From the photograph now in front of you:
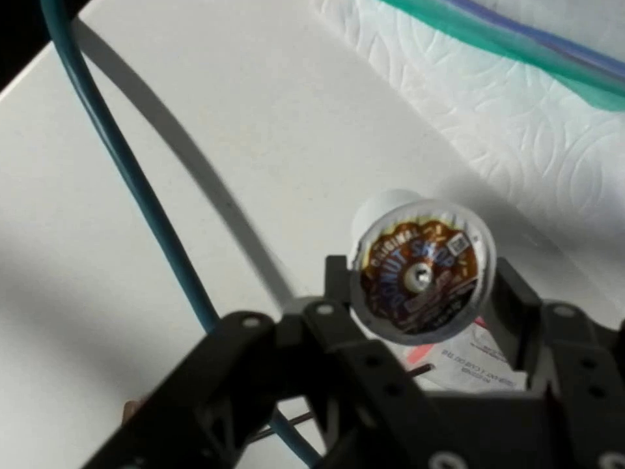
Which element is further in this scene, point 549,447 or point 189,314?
point 189,314

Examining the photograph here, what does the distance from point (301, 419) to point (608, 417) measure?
0.689ft

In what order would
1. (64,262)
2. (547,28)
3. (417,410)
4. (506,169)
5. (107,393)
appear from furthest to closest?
(107,393)
(64,262)
(506,169)
(547,28)
(417,410)

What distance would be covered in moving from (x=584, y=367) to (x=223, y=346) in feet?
0.25

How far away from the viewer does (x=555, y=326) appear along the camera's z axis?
115mm

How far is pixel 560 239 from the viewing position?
23.2 centimetres

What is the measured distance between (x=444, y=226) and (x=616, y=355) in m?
0.06

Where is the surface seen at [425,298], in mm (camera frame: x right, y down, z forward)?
(36, 20, 150)

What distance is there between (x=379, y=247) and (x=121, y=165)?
0.383 ft

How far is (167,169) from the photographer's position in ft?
0.73

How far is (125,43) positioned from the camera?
0.670 ft

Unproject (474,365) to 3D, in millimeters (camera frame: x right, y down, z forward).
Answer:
(86, 70, 252)

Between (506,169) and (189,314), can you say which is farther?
(189,314)

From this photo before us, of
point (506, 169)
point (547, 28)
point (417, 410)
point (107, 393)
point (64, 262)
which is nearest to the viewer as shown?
point (417, 410)

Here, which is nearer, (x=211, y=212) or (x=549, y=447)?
(x=549, y=447)

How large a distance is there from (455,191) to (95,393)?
0.22 m

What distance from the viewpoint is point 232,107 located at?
8.36 inches

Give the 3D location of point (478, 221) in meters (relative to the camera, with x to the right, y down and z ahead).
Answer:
(0.051, -0.004, 0.146)

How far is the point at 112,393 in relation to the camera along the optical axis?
267 mm

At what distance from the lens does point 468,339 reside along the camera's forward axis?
0.808 ft

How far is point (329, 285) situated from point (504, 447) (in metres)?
0.07

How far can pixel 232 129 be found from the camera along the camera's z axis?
8.50 inches

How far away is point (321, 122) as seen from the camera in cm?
21.4
